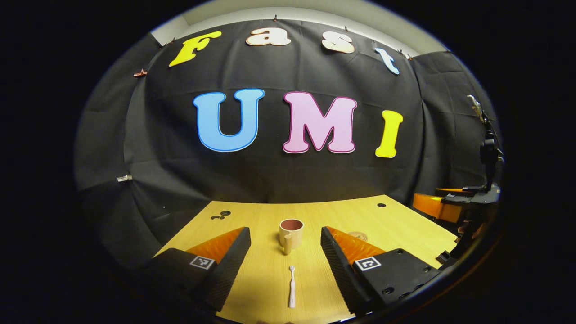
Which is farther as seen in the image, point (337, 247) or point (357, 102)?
point (357, 102)

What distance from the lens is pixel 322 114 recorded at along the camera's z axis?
0.592 meters

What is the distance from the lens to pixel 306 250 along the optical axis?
0.394 m

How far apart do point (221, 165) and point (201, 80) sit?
48.9 cm

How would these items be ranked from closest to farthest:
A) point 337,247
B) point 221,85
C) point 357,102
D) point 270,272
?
point 337,247 < point 270,272 < point 221,85 < point 357,102

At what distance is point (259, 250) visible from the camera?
38.9 cm

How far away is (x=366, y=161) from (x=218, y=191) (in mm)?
800

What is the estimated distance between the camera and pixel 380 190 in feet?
2.493

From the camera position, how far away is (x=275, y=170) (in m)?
0.668

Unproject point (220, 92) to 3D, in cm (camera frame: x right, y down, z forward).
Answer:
(-29.1, -36.4, 51.3)

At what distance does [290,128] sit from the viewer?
60.2 centimetres

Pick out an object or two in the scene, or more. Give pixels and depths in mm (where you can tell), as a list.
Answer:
- cup (290,233): 382 mm
- desktop (252,220): 575 mm
- coaster (358,235)
- toothbrush (292,292)

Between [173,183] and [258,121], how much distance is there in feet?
1.853

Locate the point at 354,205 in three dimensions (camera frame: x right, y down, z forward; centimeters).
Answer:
(37.2, 25.0, 69.8)

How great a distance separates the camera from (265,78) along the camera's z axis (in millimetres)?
521

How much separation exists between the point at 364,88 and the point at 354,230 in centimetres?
75.2

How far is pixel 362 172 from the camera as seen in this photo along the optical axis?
0.704m

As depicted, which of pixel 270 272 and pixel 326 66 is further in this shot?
pixel 326 66
